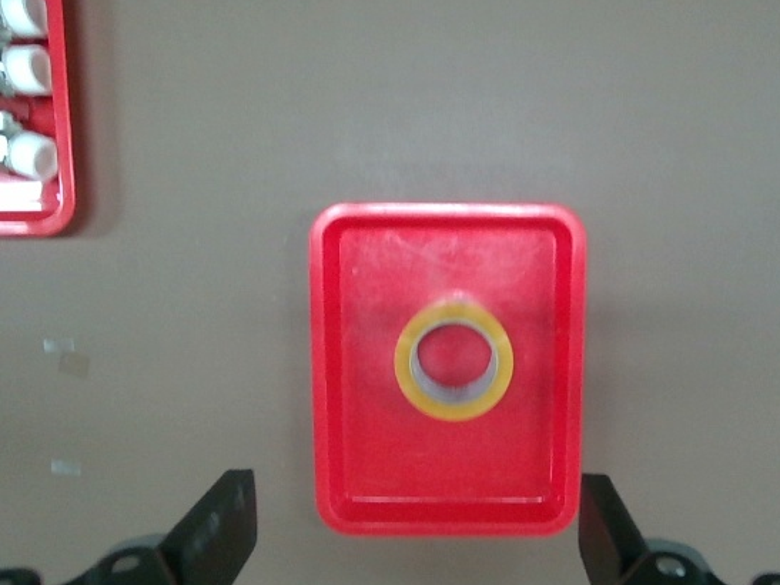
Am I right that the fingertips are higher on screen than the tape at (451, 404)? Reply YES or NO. NO.
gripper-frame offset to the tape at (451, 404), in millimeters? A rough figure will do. In the end effector's own frame, reaching the tape at (451, 404) takes a move of 6 mm to the right, 92 mm down and 348 mm forward.
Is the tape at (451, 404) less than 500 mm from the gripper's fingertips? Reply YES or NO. YES
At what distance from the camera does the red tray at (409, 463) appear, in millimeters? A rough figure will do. Its depth is about 577 mm.
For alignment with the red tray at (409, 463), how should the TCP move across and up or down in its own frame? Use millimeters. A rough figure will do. It's 38 mm to the left and 172 mm down in the gripper's frame.
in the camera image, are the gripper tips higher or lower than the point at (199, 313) The gripper tips are lower in the camera image.
